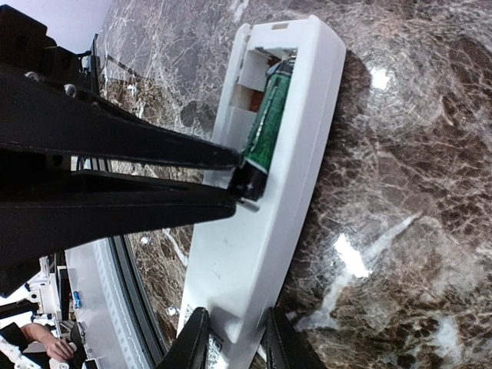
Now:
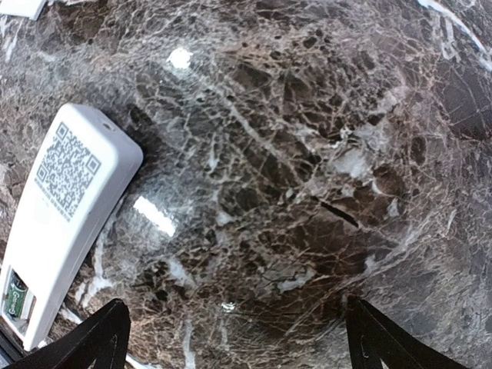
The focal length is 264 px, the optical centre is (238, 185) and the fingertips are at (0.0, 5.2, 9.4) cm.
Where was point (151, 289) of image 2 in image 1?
[395, 350]
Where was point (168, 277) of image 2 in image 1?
[430, 341]
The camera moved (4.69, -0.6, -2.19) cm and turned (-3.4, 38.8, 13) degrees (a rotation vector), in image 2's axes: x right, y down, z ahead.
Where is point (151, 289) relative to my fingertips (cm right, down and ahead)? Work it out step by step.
Match in image 1: (395, 350)
Lens distortion: too large to triangulate
Depth ≈ 10.5 cm
Right of the camera ≈ -3.8 cm
Down from the camera ≈ 4.6 cm
Offset = (right, down, depth) - fingertips = (-3.8, 4.6, 10.5) - (0.0, 5.2, 9.4) = (-3.8, -0.6, 1.1) cm
Is that point where the fingertips would close? maybe
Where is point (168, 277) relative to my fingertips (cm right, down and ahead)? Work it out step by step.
Match in image 1: (430, 341)
Lens distortion: too large to triangulate
Depth ≈ 10.3 cm
Right of the camera ≈ -2.9 cm
Down from the camera ≈ 3.8 cm
Offset = (right, down, depth) - fingertips = (-2.9, 3.8, 10.3) - (0.0, 5.2, 9.4) = (-2.9, -1.4, 0.9) cm
Is that point where the fingertips would close? maybe
